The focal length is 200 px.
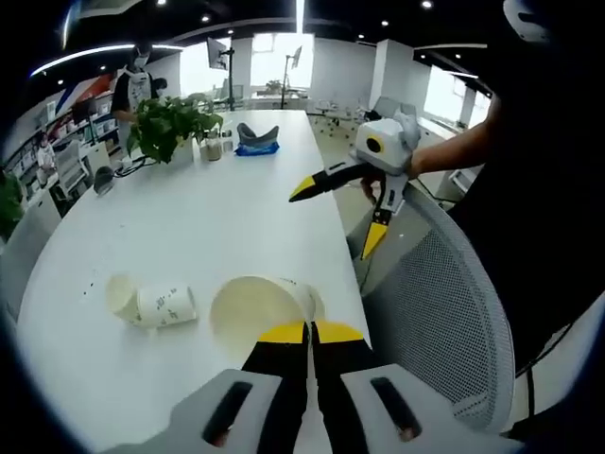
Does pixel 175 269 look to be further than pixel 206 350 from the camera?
Yes

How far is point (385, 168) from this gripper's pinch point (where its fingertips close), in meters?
0.219

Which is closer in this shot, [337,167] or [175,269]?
[337,167]

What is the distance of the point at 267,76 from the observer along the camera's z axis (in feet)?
13.816

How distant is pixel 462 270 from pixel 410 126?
209mm

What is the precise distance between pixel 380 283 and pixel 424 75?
5.897 m

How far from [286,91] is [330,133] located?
1.431 meters

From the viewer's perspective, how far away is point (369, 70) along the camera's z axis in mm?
4067

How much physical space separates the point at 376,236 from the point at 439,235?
0.409 ft

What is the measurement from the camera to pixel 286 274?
350 millimetres

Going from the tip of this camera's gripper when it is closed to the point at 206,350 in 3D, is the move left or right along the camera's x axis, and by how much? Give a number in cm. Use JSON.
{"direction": "left", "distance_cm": 14.7}

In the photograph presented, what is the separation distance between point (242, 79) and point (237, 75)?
226mm

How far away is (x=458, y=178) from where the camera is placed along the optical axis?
164.3 cm

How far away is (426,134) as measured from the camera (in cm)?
229.2

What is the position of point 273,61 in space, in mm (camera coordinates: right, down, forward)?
(-897, -4424, 3957)

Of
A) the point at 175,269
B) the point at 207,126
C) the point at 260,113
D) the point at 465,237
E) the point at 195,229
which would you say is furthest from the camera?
the point at 260,113

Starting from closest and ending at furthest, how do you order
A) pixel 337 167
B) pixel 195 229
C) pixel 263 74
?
1. pixel 337 167
2. pixel 195 229
3. pixel 263 74

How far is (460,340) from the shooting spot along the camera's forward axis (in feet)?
0.552

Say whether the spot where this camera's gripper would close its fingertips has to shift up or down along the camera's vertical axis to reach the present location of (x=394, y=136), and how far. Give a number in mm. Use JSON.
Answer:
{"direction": "up", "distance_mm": 163}

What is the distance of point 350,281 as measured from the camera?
1.141ft

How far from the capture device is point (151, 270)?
31.1cm

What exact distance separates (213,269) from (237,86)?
16.538ft

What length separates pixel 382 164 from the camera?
256mm

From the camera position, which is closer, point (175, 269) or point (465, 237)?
point (465, 237)

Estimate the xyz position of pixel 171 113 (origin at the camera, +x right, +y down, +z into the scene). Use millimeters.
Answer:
(-472, -395, 491)

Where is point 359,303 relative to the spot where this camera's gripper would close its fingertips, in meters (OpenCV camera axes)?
(0.092, 0.080, 0.191)

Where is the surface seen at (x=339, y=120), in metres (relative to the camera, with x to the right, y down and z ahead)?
(0.750, -2.421, 4.068)
